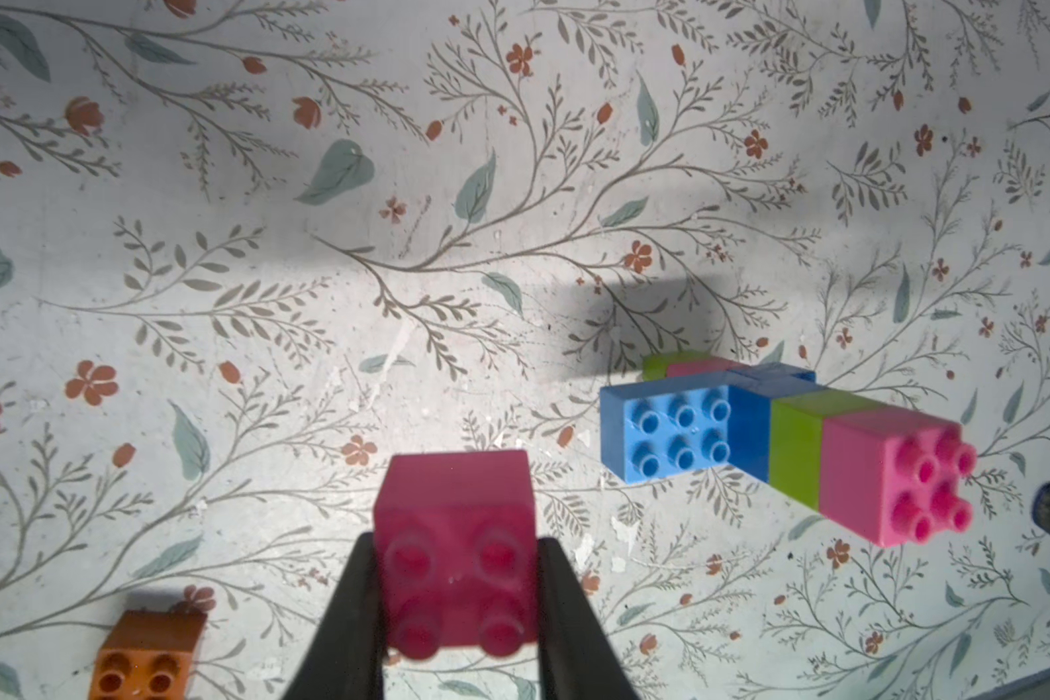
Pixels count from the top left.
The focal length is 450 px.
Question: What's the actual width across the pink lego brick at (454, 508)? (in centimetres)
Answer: 2.9 centimetres

